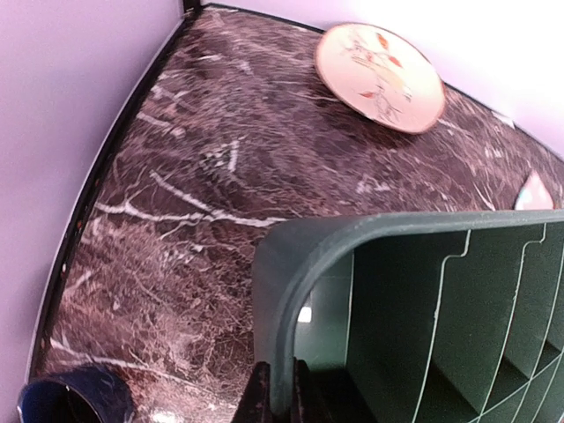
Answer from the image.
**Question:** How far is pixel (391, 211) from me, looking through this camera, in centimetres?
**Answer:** 33.6

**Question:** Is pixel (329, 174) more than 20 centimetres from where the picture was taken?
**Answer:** yes

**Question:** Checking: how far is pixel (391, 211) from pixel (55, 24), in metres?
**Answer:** 0.402

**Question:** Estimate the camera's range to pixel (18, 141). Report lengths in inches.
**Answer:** 7.9

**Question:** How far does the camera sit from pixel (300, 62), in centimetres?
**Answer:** 38.0

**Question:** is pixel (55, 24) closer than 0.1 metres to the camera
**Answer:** no

